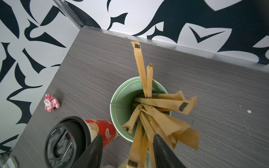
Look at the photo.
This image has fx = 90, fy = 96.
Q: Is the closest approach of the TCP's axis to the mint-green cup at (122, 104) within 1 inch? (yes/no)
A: No.
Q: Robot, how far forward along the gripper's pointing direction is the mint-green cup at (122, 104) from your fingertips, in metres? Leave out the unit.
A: 0.104
